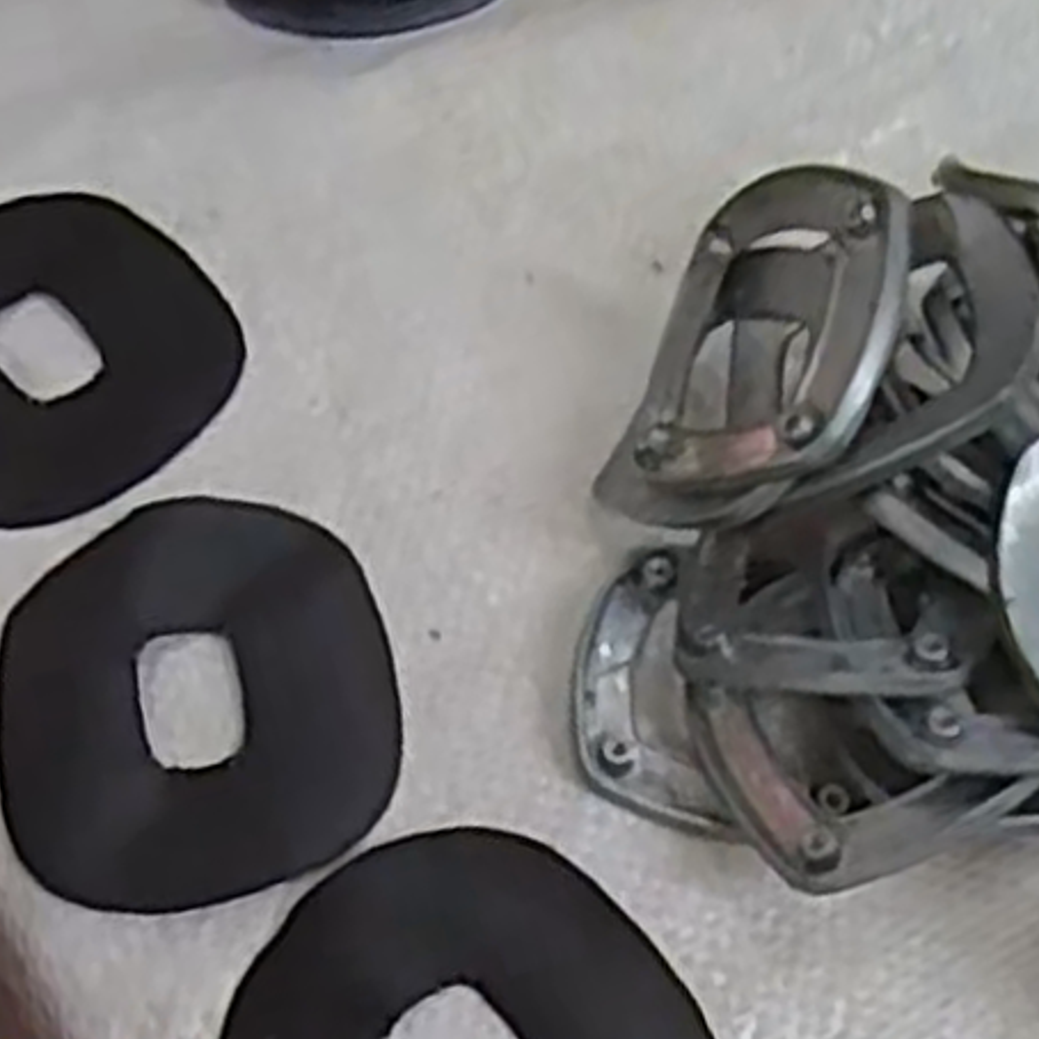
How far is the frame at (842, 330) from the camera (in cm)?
29.8
